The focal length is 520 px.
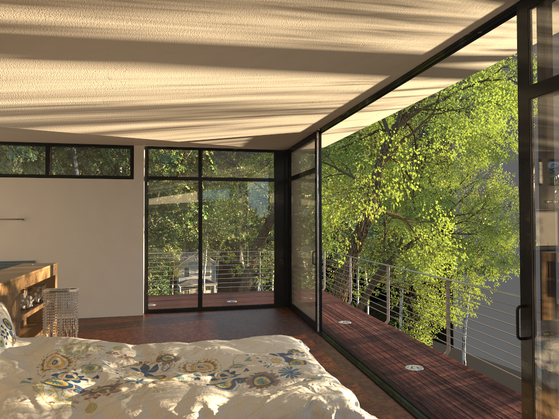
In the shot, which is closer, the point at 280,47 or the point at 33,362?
the point at 280,47

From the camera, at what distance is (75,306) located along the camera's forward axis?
4.28 m

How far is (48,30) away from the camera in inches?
82.7

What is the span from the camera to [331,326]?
6.69m

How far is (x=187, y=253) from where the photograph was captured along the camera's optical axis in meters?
8.02

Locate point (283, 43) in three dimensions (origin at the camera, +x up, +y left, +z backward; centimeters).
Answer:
(85, -2, -265)

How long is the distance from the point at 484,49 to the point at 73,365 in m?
3.16

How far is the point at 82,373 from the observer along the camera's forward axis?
110 inches

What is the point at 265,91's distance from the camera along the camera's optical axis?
147 inches

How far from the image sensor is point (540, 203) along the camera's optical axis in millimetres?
2320

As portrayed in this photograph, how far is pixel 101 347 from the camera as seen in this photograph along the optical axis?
3166mm

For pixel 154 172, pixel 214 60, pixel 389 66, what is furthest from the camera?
pixel 154 172

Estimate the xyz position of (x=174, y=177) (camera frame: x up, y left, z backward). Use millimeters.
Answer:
(489, 1574, -7996)

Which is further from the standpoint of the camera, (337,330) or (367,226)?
(367,226)

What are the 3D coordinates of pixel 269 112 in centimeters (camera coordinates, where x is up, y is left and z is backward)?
(86, 9, -466)

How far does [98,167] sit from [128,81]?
16.8 feet

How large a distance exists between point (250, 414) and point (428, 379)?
268cm

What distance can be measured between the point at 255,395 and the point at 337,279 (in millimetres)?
9129

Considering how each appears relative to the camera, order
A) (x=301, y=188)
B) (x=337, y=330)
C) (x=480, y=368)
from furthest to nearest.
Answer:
(x=480, y=368) → (x=301, y=188) → (x=337, y=330)

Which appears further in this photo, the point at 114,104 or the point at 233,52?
the point at 114,104

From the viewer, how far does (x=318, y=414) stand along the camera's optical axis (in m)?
2.26

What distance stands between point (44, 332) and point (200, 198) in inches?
159

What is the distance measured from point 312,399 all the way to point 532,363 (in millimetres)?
1049
